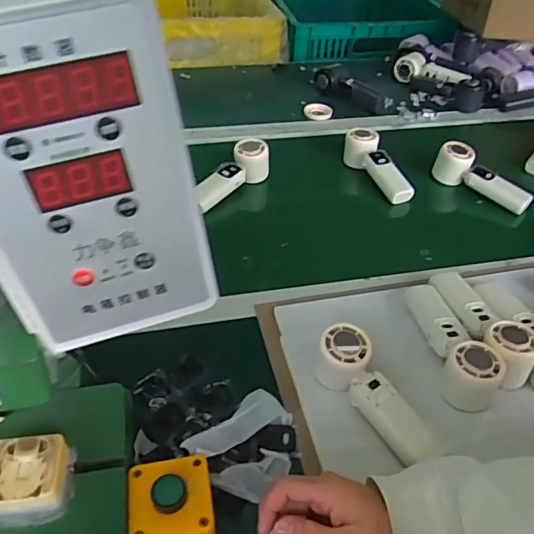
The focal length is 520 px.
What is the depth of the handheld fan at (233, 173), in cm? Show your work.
Edge pixels: (196, 191), (269, 151)
Physical size ≈ 13.6 cm
Size in the image = √((269 − 196)² + (191 − 151)²) = 83 px
Distance from the camera = focal length × physical size ÷ size in the image = 520 × 13.6 ÷ 83 = 85.2 cm
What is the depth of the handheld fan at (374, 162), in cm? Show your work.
Edge pixels: (350, 129), (399, 204)
Physical size ≈ 15.4 cm
Size in the image = √((399 − 350)² + (204 − 129)²) = 90 px
Distance from the camera = focal length × physical size ÷ size in the image = 520 × 15.4 ÷ 90 = 89.0 cm
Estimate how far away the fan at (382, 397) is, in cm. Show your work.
Edge pixels: (324, 330), (414, 463)
Physical size ≈ 16.5 cm
Size in the image = √((414 − 324)² + (463 − 330)²) = 161 px
Distance from the camera = focal length × physical size ÷ size in the image = 520 × 16.5 ÷ 161 = 53.3 cm
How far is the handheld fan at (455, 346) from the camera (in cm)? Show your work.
Edge pixels: (428, 283), (478, 411)
Physical size ≈ 15.8 cm
Size in the image = √((478 − 428)² + (411 − 283)²) = 137 px
Distance from the camera = focal length × physical size ÷ size in the image = 520 × 15.8 ÷ 137 = 60.0 cm
